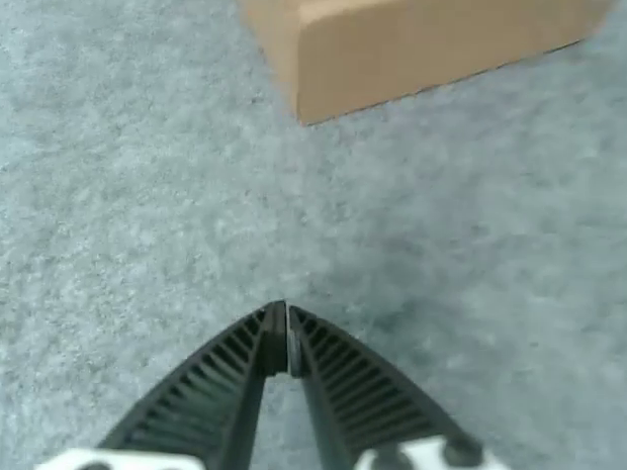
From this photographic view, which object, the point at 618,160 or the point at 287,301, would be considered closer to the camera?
the point at 287,301

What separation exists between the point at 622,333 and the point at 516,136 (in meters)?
0.11

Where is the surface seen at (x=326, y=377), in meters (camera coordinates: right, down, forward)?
(0.003, 0.031, 0.100)

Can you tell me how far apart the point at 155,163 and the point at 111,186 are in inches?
0.90

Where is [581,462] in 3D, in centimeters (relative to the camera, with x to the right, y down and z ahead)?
(10.3, 8.7, 17.3)

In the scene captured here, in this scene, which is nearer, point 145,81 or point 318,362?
point 318,362

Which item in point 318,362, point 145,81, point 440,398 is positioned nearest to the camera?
point 318,362

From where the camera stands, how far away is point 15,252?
200mm

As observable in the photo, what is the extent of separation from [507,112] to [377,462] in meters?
0.22

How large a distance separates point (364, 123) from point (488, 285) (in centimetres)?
10.2

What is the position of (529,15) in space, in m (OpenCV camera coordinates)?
(0.111, -0.112, 0.235)

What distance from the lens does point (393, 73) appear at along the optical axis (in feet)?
0.75

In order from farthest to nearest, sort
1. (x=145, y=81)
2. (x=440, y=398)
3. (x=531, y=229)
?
(x=145, y=81)
(x=531, y=229)
(x=440, y=398)

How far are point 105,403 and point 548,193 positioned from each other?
21.9 cm

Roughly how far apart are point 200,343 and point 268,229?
0.06 metres

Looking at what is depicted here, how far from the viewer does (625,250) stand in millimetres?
213

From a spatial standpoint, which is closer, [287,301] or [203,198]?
[287,301]

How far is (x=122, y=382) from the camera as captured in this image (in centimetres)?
18.0

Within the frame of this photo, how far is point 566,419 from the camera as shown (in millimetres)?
180

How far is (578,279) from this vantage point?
8.12 inches

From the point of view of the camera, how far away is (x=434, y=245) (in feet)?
0.69

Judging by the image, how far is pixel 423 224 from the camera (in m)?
0.21

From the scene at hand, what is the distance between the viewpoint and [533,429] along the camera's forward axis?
17.8 cm
